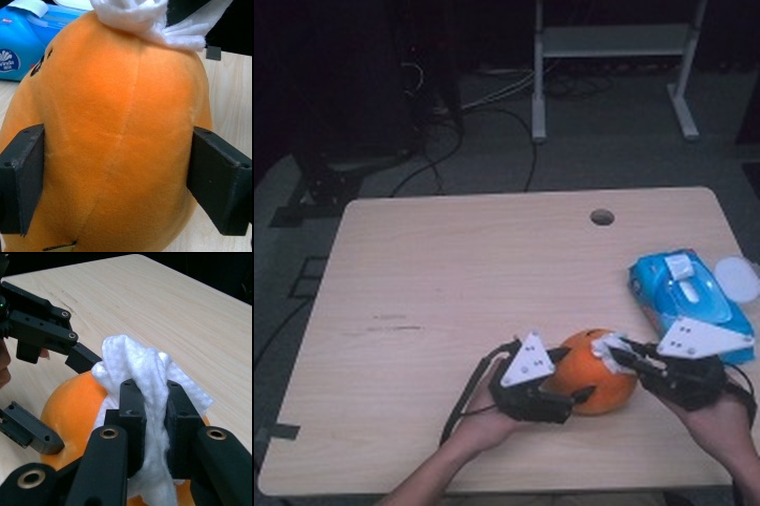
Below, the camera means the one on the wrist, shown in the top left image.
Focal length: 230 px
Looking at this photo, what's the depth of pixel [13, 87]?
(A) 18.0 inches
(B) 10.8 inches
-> (B) 10.8 inches
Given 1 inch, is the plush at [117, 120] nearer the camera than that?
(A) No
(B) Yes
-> (A) No
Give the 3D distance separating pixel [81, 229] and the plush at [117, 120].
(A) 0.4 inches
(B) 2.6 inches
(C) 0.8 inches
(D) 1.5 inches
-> (D) 1.5 inches
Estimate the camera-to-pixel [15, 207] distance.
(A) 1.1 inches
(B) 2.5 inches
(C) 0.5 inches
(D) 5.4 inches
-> (B) 2.5 inches
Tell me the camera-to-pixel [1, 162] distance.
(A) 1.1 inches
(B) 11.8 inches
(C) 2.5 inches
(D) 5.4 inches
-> (C) 2.5 inches
